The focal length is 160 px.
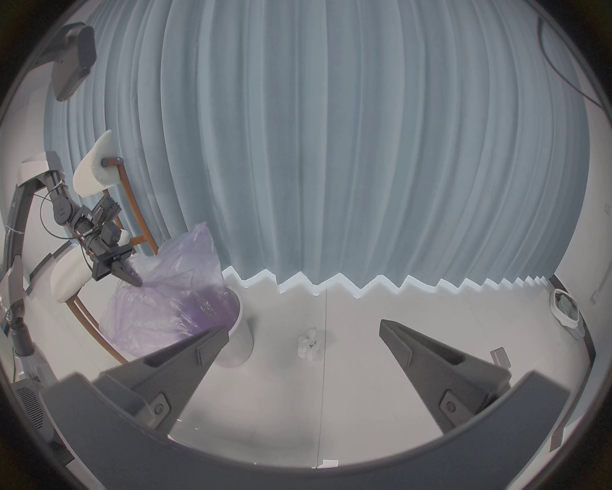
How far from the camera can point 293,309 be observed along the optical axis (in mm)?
666

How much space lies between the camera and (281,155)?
0.494 m

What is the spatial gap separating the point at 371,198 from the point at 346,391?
623 millimetres

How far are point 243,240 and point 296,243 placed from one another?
0.236 metres

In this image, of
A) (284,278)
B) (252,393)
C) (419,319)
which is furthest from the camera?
(284,278)

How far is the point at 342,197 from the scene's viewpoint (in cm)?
55.9

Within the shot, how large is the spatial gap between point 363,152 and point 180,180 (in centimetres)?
67.2

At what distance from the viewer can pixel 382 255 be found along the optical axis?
65.3 centimetres

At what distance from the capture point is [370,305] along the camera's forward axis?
649 millimetres

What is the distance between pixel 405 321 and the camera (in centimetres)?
56.2

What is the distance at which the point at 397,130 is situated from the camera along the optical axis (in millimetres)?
364

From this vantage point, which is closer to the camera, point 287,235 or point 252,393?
point 252,393

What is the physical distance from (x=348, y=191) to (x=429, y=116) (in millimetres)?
371

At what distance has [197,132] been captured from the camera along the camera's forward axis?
1.587 ft

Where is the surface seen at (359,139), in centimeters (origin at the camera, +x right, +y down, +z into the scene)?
(17.6, -33.9, 46.4)

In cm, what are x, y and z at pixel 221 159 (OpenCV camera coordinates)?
(-29.4, -30.1, 50.2)

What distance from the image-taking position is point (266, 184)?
0.529m

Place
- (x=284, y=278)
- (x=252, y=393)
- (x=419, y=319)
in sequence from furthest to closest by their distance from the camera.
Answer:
(x=284, y=278)
(x=419, y=319)
(x=252, y=393)

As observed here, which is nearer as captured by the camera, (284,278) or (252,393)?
(252,393)

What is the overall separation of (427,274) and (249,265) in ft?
2.832

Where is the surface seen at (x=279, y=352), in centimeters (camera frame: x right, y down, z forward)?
(-9.0, 37.6, 51.2)

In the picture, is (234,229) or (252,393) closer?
(252,393)

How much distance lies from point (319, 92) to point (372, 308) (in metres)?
0.775
